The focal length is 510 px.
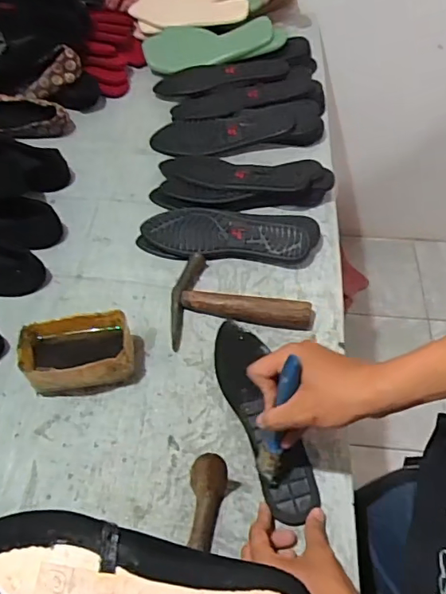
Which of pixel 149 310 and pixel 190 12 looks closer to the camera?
pixel 149 310

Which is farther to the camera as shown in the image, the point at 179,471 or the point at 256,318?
the point at 256,318

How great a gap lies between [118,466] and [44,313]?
24.2cm

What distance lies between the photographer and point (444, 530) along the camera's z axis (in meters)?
0.44

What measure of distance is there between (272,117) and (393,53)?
0.86 meters

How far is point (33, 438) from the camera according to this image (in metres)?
0.59

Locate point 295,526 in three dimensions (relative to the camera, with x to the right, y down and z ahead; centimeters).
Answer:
(7.5, 23.7, 53.7)

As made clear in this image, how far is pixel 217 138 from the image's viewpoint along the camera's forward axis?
853 mm

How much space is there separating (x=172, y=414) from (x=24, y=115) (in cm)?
57.8

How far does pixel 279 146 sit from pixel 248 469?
1.733ft

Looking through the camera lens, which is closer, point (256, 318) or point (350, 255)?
point (256, 318)

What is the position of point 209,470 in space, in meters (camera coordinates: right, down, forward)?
(-0.013, 0.171, 0.508)

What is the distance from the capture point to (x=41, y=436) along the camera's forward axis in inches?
23.36

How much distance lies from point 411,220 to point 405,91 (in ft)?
1.44

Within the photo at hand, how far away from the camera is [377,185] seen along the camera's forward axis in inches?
66.75

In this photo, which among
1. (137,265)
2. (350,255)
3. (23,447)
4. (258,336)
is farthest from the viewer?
(350,255)

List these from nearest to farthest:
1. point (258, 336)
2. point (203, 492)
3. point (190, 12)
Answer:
point (203, 492)
point (258, 336)
point (190, 12)

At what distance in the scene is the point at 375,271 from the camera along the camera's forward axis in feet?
5.70

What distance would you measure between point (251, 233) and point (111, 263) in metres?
0.20

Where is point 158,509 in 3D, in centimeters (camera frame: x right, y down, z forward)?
(-6.9, 22.5, 54.6)

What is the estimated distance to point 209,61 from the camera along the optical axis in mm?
961

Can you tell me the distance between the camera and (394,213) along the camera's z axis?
1769 mm

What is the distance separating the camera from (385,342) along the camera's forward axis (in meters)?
1.50
